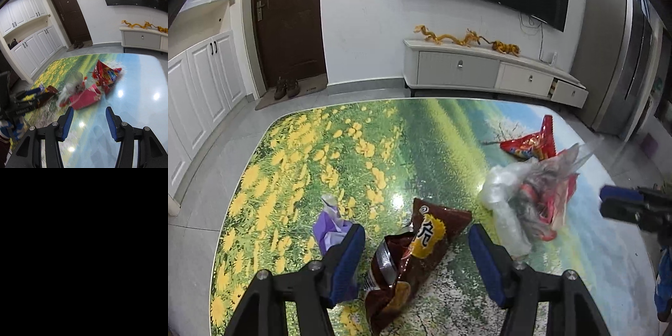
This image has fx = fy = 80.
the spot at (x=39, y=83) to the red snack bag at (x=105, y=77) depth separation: 18.0 centimetres
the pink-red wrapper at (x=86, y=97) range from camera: 16.2 centimetres
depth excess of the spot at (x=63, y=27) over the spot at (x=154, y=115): 184.7 centimetres
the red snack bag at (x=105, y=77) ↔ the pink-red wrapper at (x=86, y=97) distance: 7.0 centimetres
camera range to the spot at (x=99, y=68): 18.3 centimetres
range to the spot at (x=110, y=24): 103.4 centimetres
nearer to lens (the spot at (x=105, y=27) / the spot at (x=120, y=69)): the spot at (x=120, y=69)
